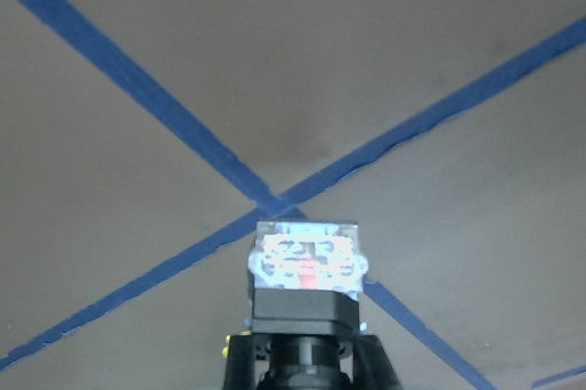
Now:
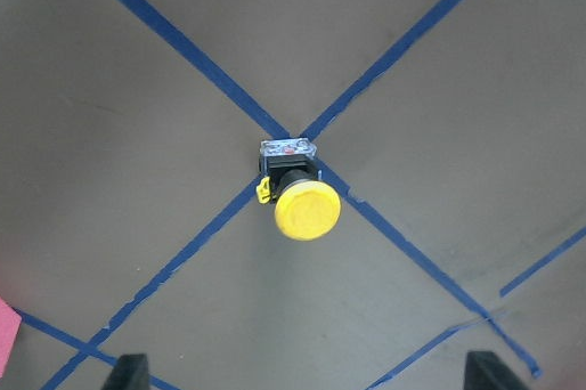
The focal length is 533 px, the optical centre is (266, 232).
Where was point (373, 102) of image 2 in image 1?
[430, 155]
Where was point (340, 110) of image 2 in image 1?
[367, 161]
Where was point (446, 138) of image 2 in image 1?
[536, 219]
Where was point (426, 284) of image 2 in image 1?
[438, 371]
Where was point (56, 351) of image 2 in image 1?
out of view
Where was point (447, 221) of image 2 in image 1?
[493, 314]
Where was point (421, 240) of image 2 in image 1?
[447, 329]
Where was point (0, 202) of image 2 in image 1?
out of view
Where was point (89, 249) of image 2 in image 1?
out of view
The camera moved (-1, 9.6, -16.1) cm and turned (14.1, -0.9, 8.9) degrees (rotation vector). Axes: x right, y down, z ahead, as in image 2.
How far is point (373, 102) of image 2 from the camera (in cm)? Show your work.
Match in image 1: (430, 155)
Lens distortion: small
Without the rotation = (430, 155) rotated by (-14.1, 0.9, -8.9) degrees = (434, 261)
Parallax in y = 261 − 102 = 159 px
Pixels from centre = 261 − 232 = 29 px
Depth = (focal length × move down − pixels from centre × move ahead) ÷ parallax = (533 × 9.6 − 29 × (-16.1)) ÷ 159 = (5116.8 − (-466.9)) ÷ 159 = 5583.7 ÷ 159 = 35.1 cm
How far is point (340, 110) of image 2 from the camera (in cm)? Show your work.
Match in image 1: (367, 161)
Lens distortion: small
Without the rotation = (367, 161) rotated by (-14.1, 0.9, -8.9) degrees = (373, 277)
Parallax in y = 277 − 110 = 167 px
Pixels from centre = 277 − 232 = 45 px
Depth = (focal length × move down − pixels from centre × move ahead) ÷ parallax = (533 × 9.6 − 45 × (-16.1)) ÷ 167 = (5116.8 − (-724.5)) ÷ 167 = 5841.3 ÷ 167 = 35.0 cm
